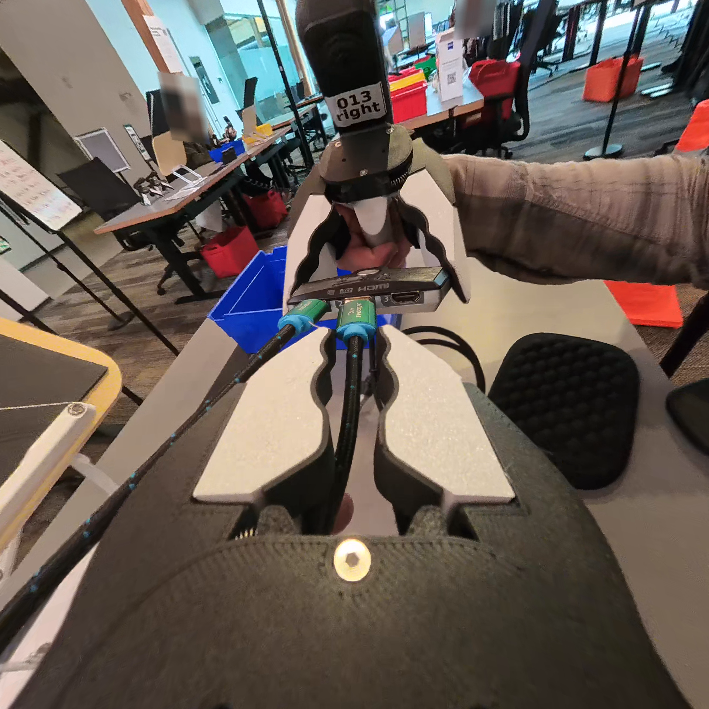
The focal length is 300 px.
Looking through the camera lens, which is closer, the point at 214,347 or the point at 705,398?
the point at 705,398

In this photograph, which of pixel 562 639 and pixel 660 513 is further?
pixel 660 513

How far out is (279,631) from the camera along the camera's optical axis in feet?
0.137

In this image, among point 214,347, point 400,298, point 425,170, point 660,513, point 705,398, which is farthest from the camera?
point 214,347

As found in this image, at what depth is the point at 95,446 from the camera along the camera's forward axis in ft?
5.346

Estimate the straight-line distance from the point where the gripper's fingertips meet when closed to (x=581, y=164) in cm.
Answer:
29.5

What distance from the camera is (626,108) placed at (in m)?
2.820

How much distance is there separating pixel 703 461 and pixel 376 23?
1.345ft

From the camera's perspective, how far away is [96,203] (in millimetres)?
2358

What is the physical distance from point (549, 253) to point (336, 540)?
340 millimetres

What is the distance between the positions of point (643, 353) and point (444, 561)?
0.430 m

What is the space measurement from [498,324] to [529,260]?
0.454 ft

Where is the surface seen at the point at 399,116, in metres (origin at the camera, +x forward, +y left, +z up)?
(1.430, -0.217, 1.144)

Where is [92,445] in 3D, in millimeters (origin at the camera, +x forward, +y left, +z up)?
(1642, 1444, -502)

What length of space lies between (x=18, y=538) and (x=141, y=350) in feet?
4.613

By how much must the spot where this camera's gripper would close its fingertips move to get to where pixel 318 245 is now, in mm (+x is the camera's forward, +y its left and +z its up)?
(79, 27, 71)

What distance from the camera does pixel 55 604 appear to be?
1.073 ft

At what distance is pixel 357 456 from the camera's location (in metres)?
0.351

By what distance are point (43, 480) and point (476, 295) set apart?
0.551m

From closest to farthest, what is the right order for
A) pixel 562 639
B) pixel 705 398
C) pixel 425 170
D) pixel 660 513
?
pixel 562 639 < pixel 425 170 < pixel 660 513 < pixel 705 398

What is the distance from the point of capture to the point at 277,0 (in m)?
4.687

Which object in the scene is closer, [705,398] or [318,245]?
[318,245]

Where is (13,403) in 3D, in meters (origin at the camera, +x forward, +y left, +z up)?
(0.259, 0.298, -0.042)

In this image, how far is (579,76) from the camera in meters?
4.015

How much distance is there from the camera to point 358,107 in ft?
0.695

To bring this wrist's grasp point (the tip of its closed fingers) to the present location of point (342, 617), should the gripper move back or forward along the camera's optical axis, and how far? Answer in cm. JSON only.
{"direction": "back", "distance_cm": 10.0}

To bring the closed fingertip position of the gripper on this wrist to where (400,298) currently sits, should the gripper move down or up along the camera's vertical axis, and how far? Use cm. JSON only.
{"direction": "up", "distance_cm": 2.0}
